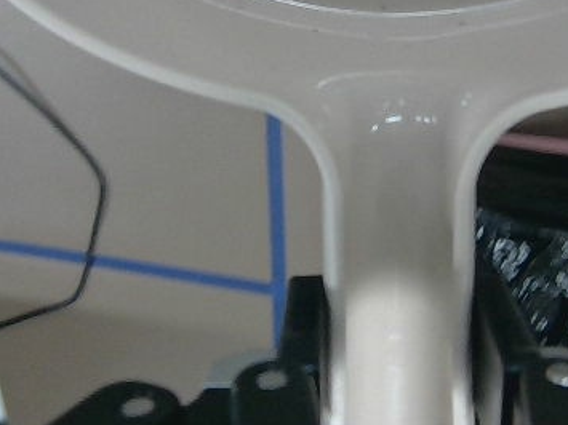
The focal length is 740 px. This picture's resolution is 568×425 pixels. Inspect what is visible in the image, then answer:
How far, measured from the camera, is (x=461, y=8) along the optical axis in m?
0.176

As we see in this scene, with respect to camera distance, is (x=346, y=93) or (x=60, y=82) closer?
(x=346, y=93)

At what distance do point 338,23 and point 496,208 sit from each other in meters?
0.220

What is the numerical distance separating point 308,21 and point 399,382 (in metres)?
0.087

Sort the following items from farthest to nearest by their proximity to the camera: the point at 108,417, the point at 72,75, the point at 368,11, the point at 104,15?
the point at 72,75
the point at 368,11
the point at 104,15
the point at 108,417

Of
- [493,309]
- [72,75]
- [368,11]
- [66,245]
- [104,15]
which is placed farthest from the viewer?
[66,245]

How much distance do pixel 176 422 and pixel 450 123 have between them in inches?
3.03

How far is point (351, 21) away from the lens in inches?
6.86

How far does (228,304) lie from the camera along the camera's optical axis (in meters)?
0.471

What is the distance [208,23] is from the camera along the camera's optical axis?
169 mm

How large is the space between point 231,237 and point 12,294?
181 millimetres

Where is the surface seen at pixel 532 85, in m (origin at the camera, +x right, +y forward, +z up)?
(0.050, 0.145, 0.026)

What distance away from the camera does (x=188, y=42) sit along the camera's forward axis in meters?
0.159

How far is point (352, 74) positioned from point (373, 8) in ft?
0.114

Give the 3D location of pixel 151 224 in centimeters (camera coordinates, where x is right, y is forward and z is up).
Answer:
(-8.2, 46.9, -0.7)

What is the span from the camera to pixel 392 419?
0.464 ft

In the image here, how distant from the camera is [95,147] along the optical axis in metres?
0.461

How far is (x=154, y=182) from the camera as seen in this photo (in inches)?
17.94

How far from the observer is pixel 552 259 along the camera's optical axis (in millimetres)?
366

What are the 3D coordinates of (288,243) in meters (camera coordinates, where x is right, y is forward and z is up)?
(0.003, 0.438, -0.018)

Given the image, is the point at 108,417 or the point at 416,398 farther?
the point at 416,398

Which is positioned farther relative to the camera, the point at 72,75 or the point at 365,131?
the point at 72,75

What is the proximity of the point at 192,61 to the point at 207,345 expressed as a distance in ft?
1.175
